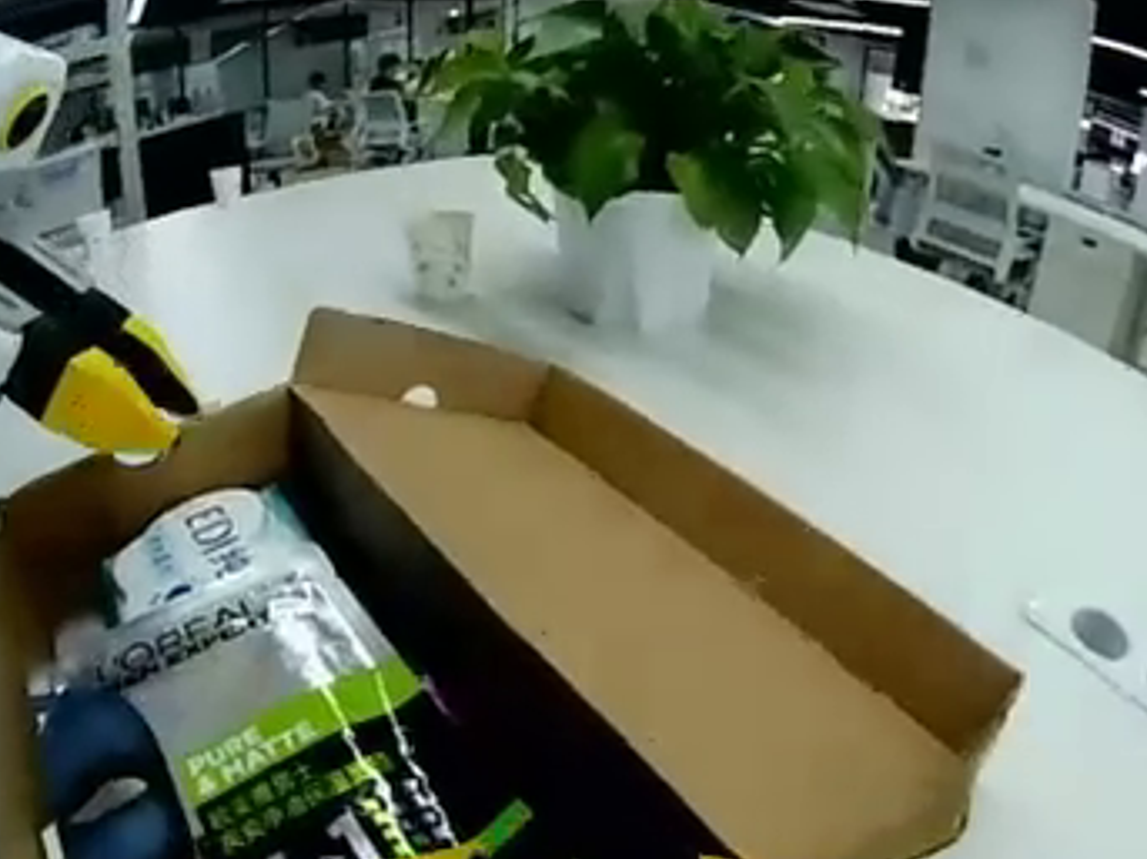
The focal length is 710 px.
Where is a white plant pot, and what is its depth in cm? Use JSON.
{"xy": [633, 259], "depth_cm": 55.0}
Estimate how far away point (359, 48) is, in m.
5.007
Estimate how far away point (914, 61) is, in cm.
428.3
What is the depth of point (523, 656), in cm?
18.4
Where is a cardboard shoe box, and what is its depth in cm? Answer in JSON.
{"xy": [670, 660], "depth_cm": 21.0}
